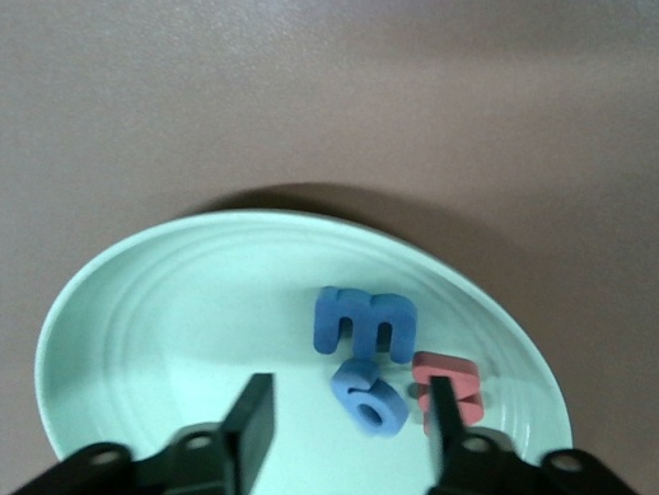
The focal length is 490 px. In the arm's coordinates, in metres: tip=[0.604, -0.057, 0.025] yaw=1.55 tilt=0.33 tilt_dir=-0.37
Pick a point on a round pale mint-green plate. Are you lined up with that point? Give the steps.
Round pale mint-green plate: at (135, 326)
Where the gripper would land: (359, 381)
Error right in the picture ≈ -0.089 m
Error up in the picture ≈ 0.014 m
Picture right, in the arm's axes = (cos(yaw), sin(yaw)) = (cos(1.55), sin(1.55)) = (0.021, 1.000)
Picture up, in the arm's axes = (-sin(yaw), cos(yaw)) = (-1.000, 0.021)
Move = error right · picture right + error up · picture up = -0.089 · (0.021, 1.000) + 0.014 · (-1.000, 0.021) = (-0.016, -0.089) m
Target = tip + move = (0.604, -0.057) + (-0.016, -0.089) = (0.588, -0.146) m
Length of the move = √((-0.016)² + (-0.089)²) = 0.090 m
Lined up (within 0.02 m)? 0.090 ≥ 0.02, so no
